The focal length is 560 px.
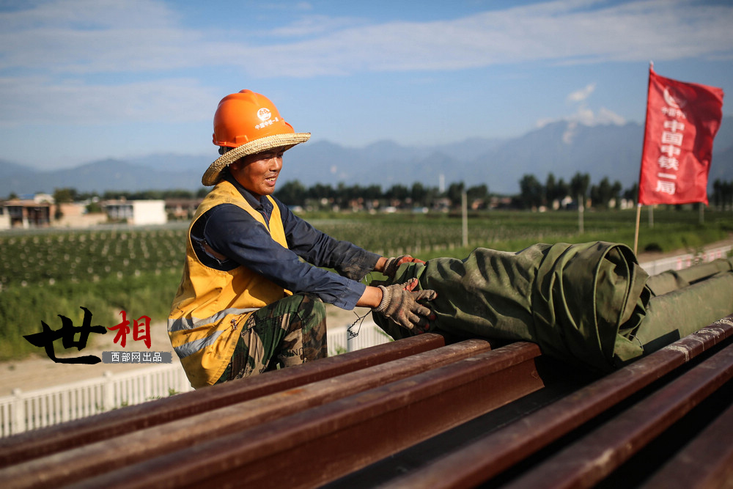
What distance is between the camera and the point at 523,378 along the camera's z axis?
2369mm

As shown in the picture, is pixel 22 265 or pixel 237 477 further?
pixel 22 265

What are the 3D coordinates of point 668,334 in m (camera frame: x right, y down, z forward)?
(1.53, 0.45, 2.85)

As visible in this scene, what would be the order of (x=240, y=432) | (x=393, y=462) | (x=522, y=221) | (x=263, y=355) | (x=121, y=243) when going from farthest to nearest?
(x=522, y=221) > (x=121, y=243) > (x=263, y=355) > (x=393, y=462) > (x=240, y=432)

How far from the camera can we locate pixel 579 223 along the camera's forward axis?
5678 centimetres

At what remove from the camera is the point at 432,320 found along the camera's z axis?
2707 millimetres

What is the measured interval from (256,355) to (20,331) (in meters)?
13.5

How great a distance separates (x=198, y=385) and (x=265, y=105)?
1417mm

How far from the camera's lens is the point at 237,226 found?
8.30ft

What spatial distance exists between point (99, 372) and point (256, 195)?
37.0ft

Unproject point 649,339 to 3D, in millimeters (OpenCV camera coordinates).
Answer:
(1348, 450, 2684)

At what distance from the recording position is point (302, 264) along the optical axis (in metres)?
2.60

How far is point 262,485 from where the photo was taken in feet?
4.53

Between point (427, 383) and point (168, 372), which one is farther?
point (168, 372)

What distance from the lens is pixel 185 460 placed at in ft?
4.03

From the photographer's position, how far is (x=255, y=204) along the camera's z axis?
2912 millimetres

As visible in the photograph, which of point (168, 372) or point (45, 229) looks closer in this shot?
point (168, 372)

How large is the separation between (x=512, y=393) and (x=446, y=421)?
448 mm

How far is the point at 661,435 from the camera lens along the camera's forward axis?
200 cm

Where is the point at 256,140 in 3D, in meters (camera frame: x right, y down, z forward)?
(-0.54, -0.51, 2.76)

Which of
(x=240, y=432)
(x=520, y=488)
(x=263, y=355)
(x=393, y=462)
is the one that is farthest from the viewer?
(x=263, y=355)

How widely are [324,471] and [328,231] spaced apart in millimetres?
56784

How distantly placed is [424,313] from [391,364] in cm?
65
